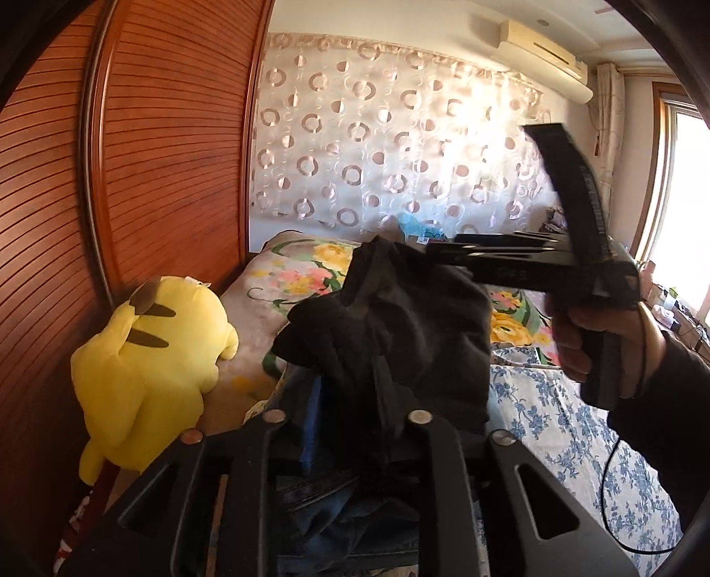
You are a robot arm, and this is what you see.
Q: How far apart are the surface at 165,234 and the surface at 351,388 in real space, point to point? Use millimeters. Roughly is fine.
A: Approximately 714 millimetres.
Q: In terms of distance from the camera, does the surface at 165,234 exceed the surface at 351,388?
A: yep
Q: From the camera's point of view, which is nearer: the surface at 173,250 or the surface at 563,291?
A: That would be the surface at 563,291.
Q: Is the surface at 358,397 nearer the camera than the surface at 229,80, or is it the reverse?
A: The surface at 358,397 is closer to the camera.
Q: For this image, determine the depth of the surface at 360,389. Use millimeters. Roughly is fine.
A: Roughly 110 millimetres.
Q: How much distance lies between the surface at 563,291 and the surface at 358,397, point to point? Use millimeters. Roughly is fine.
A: Somewhere around 154 millimetres.
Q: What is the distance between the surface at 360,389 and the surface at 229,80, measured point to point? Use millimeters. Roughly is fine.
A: I get 990 millimetres.
